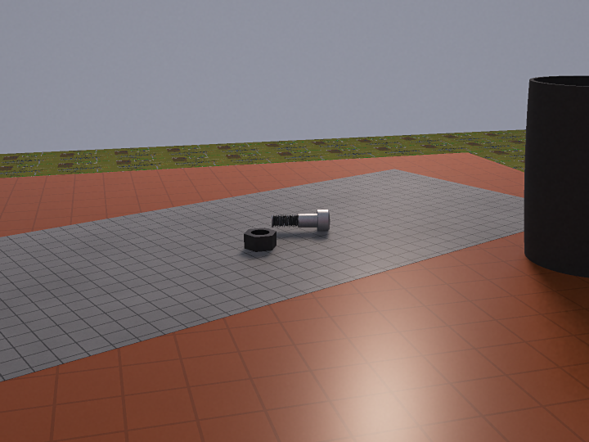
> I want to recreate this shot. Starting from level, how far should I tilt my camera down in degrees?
16
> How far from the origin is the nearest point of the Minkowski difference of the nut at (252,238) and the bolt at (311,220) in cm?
2.1
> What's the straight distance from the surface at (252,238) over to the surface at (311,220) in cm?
5.7
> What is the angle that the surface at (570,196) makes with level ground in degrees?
86
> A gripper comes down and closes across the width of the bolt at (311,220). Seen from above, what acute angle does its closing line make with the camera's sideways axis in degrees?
88
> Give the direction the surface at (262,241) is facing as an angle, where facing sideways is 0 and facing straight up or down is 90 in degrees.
0
